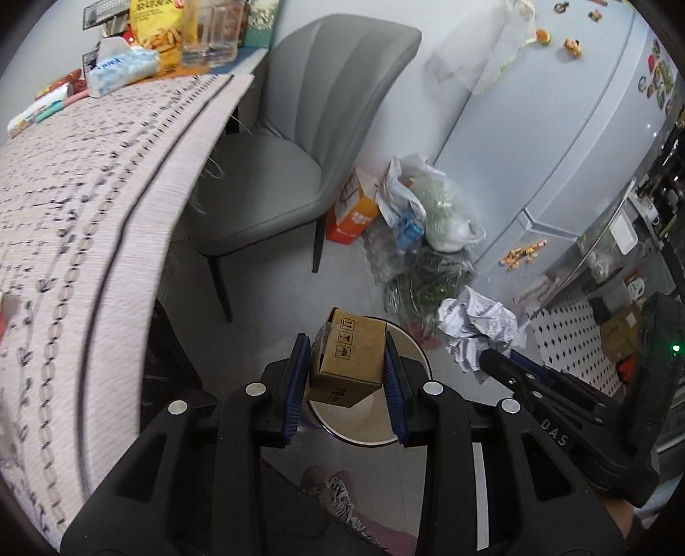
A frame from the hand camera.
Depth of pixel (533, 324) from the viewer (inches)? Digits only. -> 47.4
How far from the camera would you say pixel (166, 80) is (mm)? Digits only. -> 271
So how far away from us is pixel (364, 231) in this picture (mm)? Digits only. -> 1162
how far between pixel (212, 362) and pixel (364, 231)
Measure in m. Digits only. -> 0.820
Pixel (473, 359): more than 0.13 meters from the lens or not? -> Yes
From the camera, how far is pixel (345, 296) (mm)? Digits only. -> 1014
